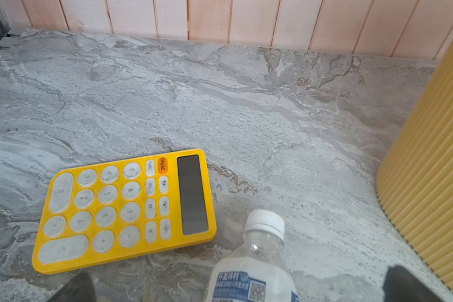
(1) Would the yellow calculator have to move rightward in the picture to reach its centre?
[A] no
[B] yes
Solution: B
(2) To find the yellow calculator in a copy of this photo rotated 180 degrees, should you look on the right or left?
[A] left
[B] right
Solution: B
